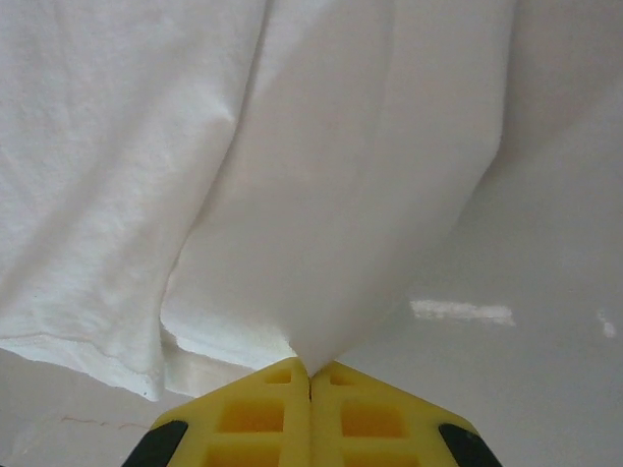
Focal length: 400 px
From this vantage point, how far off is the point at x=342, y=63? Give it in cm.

11.9 cm

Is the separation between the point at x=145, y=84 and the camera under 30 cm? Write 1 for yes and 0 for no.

1

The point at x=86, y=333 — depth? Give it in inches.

7.3 in

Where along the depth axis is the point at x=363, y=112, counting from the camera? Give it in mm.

121 mm

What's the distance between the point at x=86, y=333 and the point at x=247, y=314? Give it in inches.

3.6 in

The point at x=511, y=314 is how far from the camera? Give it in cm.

12.7 cm

